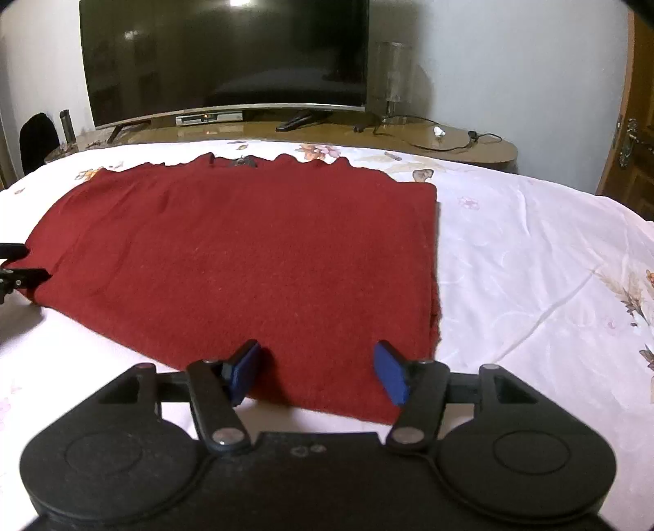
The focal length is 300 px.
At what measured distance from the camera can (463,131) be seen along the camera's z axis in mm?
848

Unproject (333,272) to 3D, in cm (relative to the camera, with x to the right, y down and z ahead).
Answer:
(0.9, -0.2, 19.6)

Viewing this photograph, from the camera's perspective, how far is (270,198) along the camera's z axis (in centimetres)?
25.8

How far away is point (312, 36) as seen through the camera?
63.8 cm

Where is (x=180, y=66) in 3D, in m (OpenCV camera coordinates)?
(-0.460, -0.694, 0.755)

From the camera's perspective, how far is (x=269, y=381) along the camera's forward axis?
14.4 centimetres

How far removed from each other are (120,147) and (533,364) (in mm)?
712

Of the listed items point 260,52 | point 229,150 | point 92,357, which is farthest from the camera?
point 260,52

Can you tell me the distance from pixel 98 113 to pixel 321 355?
1433 millimetres

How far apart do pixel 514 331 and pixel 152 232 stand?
0.287m

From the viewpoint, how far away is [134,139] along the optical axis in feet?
2.938

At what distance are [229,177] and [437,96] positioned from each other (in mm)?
924

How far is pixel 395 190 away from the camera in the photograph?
0.884ft

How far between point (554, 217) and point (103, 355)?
0.464m

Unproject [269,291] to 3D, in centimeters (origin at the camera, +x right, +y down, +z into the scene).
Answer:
(-3.1, 1.0, 18.5)

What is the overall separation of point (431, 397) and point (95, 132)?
1782 mm

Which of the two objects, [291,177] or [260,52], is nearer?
[291,177]

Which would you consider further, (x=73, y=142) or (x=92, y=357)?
(x=73, y=142)

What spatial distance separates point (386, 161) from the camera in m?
0.375

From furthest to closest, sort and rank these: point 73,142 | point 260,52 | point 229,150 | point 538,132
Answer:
point 73,142, point 538,132, point 260,52, point 229,150

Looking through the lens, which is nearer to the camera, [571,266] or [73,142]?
[571,266]

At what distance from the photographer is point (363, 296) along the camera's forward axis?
0.600 ft

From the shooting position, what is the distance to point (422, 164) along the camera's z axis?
1.217ft
